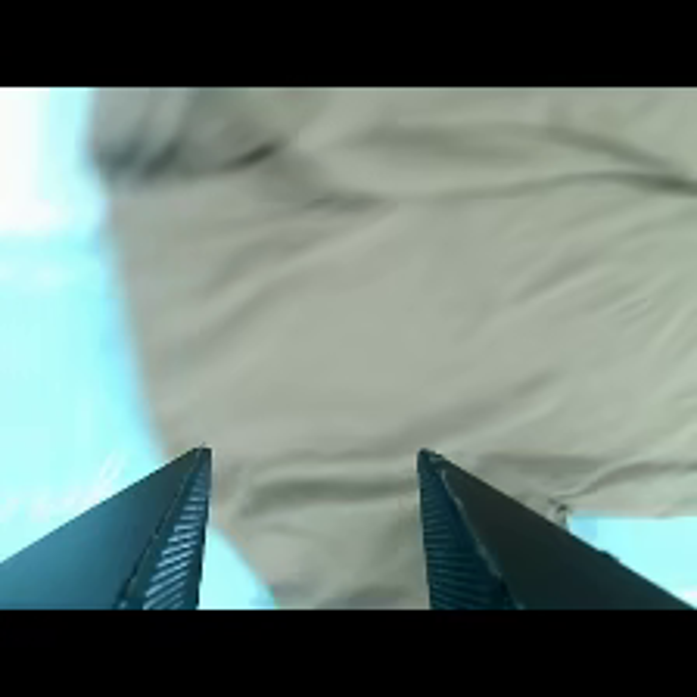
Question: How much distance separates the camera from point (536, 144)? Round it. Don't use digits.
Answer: twenty-nine centimetres

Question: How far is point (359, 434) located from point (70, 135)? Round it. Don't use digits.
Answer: nineteen centimetres

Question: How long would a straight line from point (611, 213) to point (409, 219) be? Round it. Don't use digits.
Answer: nine centimetres

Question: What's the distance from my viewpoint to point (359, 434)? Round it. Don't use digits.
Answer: thirty-six centimetres

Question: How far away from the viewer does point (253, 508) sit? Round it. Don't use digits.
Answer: thirty-seven centimetres

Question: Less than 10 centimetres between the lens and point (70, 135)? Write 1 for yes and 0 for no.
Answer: 0

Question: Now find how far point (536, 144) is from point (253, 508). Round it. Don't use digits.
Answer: twenty-one centimetres

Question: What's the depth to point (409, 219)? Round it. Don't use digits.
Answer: twenty-nine centimetres

